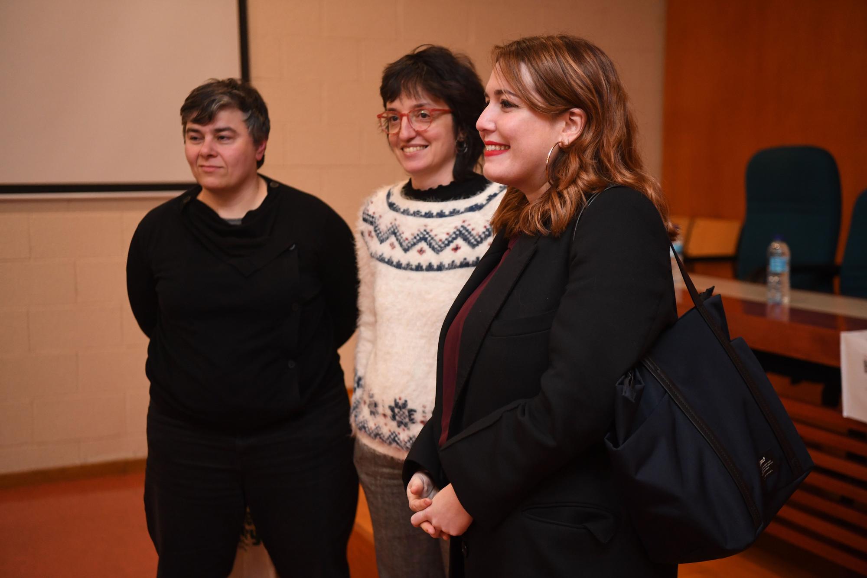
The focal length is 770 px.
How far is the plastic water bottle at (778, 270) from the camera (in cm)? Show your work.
Edges: (777, 235), (777, 305)
Physical size ≈ 28.8 cm
Size in the image = 305 - 235 = 70 px
Depth = focal length * physical size / size in the image = 770 * 28.8 / 70 = 316.8 cm
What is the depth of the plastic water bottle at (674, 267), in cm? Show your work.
Edges: (677, 225), (677, 289)
Physical size ≈ 29.8 cm
Size in the image = 289 - 225 = 64 px
Depth = focal length * physical size / size in the image = 770 * 29.8 / 64 = 358.5 cm
